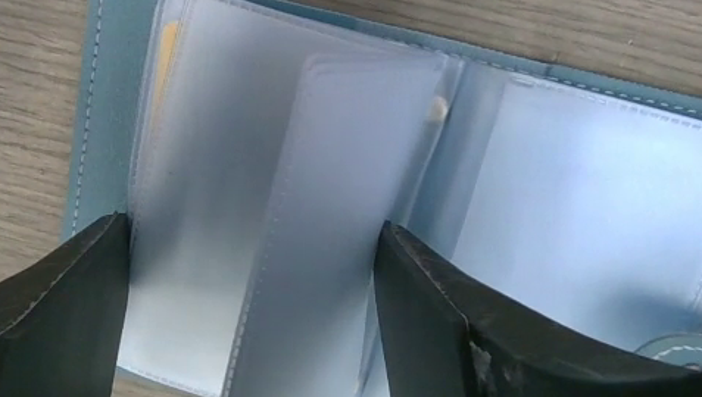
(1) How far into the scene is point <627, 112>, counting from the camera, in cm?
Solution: roughly 14.3 cm
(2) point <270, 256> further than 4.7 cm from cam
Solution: yes
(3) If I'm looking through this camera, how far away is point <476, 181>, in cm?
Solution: roughly 14.4 cm
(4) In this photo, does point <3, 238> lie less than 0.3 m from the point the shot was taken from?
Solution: yes
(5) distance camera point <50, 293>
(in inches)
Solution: roughly 3.8 in
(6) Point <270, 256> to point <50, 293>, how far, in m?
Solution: roughly 0.039 m
